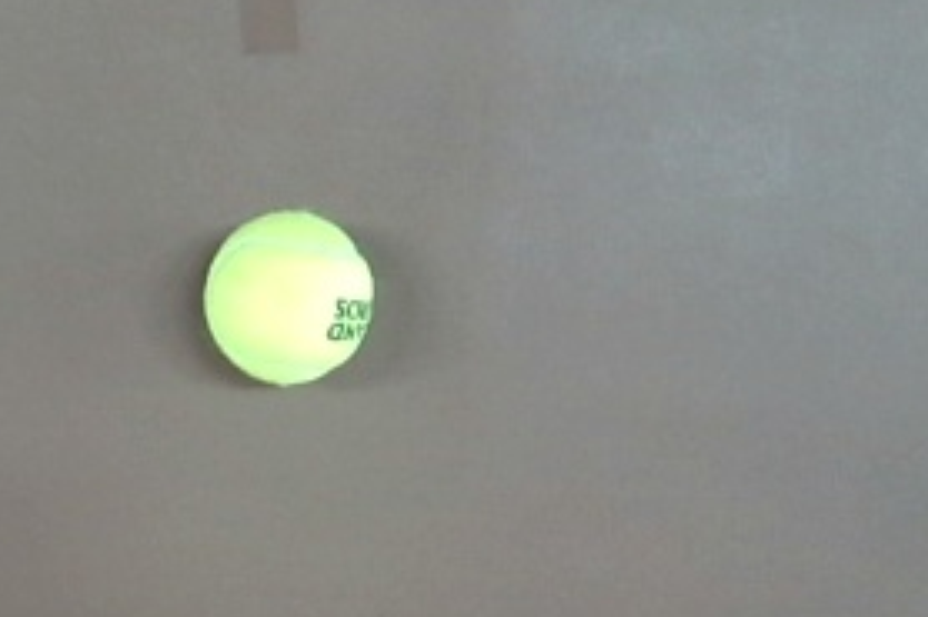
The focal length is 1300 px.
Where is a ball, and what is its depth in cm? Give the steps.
Pixel: (288, 301)
Opposite edges: (288, 211), (288, 385)
Size in pixels = 385 - 211 = 174 px
Physical size ≈ 6.8 cm
Distance from the camera = focal length * physical size / size in pixels = 1300 * 6.8 / 174 = 50.8 cm
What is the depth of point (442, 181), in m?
0.552
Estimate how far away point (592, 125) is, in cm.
54.8
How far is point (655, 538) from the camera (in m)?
0.581
